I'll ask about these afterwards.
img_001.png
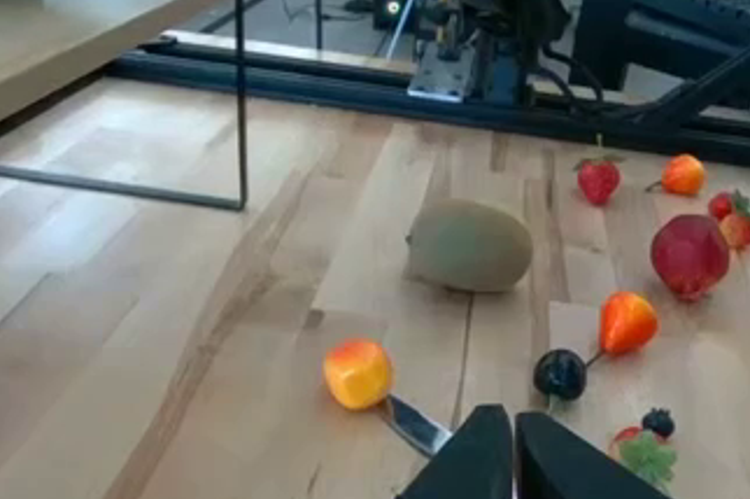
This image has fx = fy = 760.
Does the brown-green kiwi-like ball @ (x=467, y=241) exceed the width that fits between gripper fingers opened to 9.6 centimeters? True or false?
false
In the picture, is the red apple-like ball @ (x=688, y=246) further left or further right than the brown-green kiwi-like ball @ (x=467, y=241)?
right
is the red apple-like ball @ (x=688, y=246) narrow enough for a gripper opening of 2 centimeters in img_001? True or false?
false
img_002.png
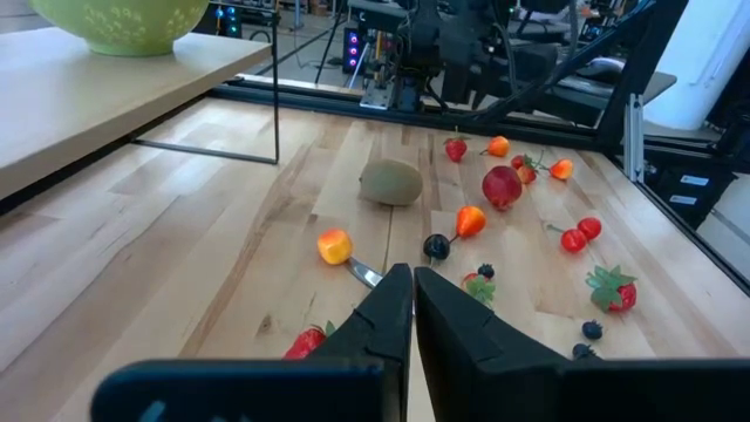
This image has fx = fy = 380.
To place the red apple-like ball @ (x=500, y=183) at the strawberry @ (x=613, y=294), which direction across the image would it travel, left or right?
right
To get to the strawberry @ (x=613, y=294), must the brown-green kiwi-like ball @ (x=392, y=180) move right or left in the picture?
right
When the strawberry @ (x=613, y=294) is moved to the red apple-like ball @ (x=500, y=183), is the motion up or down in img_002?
up
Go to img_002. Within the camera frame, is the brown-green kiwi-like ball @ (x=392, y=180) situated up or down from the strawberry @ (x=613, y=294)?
up
